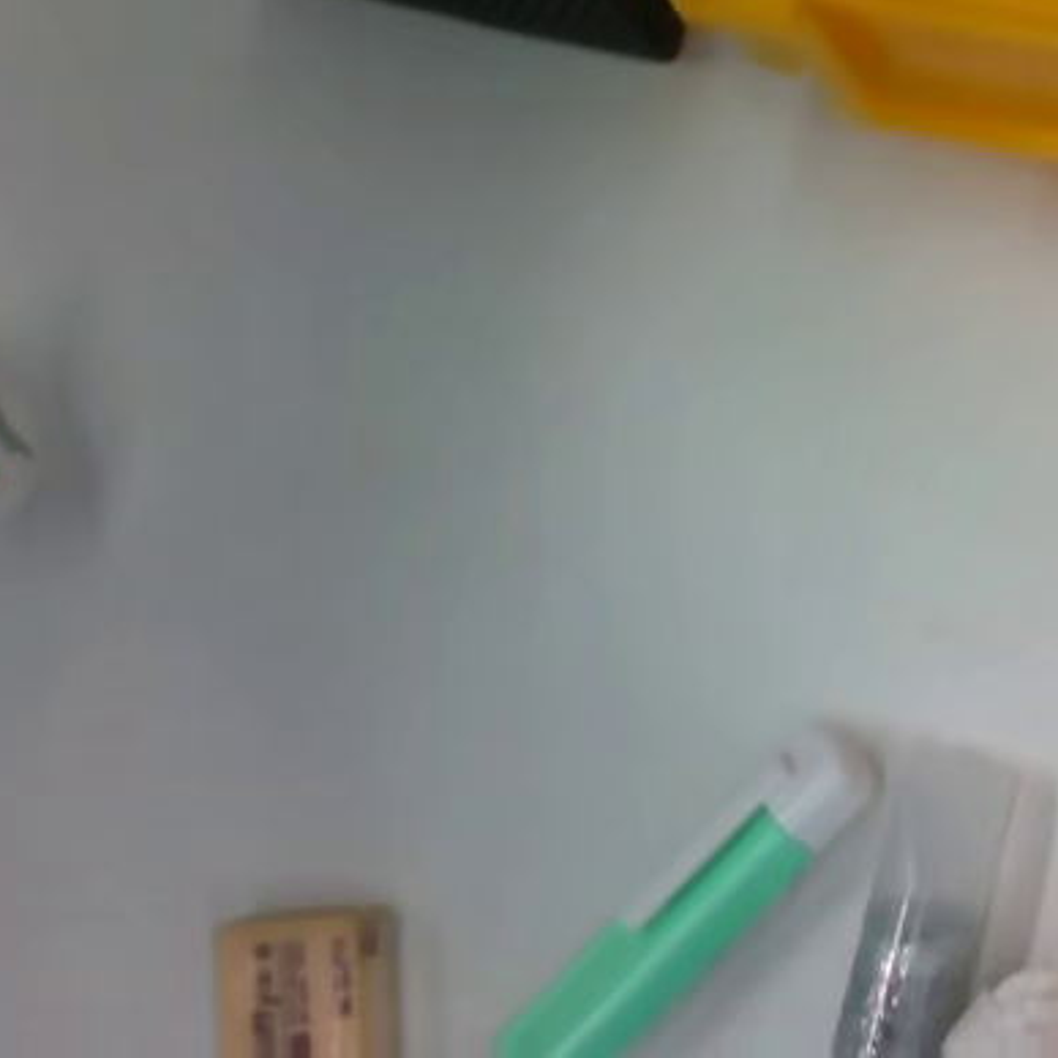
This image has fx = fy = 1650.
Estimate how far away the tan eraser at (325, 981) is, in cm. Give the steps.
Actual span ≈ 2.4 cm
Opposite edges: (214, 981), (399, 981)
Span in pixels = 399 - 214 = 185 px
Depth = focal length * actual span / span in pixels = 1650 * 2.4 / 185 = 21.4 cm
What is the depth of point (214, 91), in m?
0.259
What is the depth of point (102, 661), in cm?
24.7
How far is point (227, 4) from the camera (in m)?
0.261
